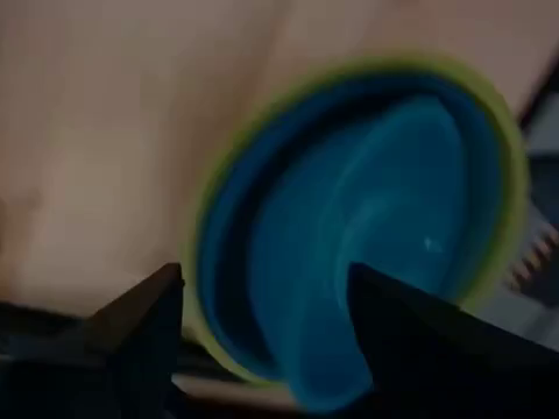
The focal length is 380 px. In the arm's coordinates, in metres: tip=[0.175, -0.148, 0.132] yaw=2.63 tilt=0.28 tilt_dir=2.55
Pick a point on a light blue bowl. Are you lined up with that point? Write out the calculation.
Light blue bowl: at (235, 238)
Where the gripper would land: (221, 208)
Error right in the image ≈ 0.008 m
Error up in the image ≈ -0.016 m
Image right, in the arm's axes = (cos(yaw), sin(yaw)) = (cos(2.63), sin(2.63)) = (-0.872, 0.490)
Image up, in the arm's axes = (-sin(yaw), cos(yaw)) = (-0.490, -0.872)
Move = error right × image right + error up × image up = 0.008 × (-0.872, 0.490) + (-0.016) × (-0.490, -0.872) = (0.001, 0.018) m
Goal = tip + move = (0.175, -0.148) + (0.001, 0.018) = (0.176, -0.130) m
Length of the move = √(0.001² + 0.018²) = 0.018 m
Lined up (within 0.02 m)? 0.018 < 0.02, so yes
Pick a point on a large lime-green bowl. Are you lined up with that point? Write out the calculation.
Large lime-green bowl: at (507, 175)
Where the gripper would land: (221, 208)
Error right in the image ≈ 0.149 m
Error up in the image ≈ 0.006 m
Image right, in the arm's axes = (cos(yaw), sin(yaw)) = (cos(2.63), sin(2.63)) = (-0.872, 0.490)
Image up, in the arm's axes = (-sin(yaw), cos(yaw)) = (-0.490, -0.872)
Move = error right × image right + error up × image up = 0.149 × (-0.872, 0.490) + 0.006 × (-0.490, -0.872) = (-0.133, 0.068) m
Goal = tip + move = (0.175, -0.148) + (-0.133, 0.068) = (0.042, -0.080) m
Length of the move = √((-0.133)² + 0.068²) = 0.149 m
Lined up (within 0.02 m)? 0.149 ≥ 0.02, so no
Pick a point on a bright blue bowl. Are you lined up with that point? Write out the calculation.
Bright blue bowl: at (372, 243)
Where the gripper would land: (221, 208)
Error right in the image ≈ 0.078 m
Error up in the image ≈ -0.026 m
Image right, in the arm's axes = (cos(yaw), sin(yaw)) = (cos(2.63), sin(2.63)) = (-0.872, 0.490)
Image up, in the arm's axes = (-sin(yaw), cos(yaw)) = (-0.490, -0.872)
Move = error right × image right + error up × image up = 0.078 × (-0.872, 0.490) + (-0.026) × (-0.490, -0.872) = (-0.055, 0.061) m
Goal = tip + move = (0.175, -0.148) + (-0.055, 0.061) = (0.120, -0.087) m
Length of the move = √((-0.055)² + 0.061²) = 0.082 m
Lined up (within 0.02 m)? 0.082 ≥ 0.02, so no
